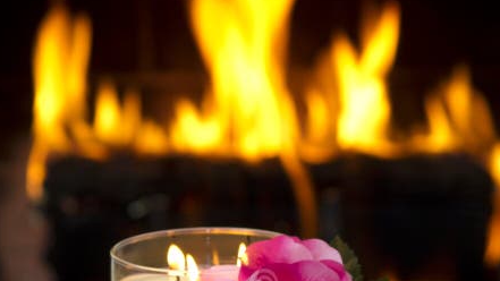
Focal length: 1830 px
Measured end to end, the burning log is approximately 0.5 meters.
The burning log appears at a camera distance of 2.0 meters.
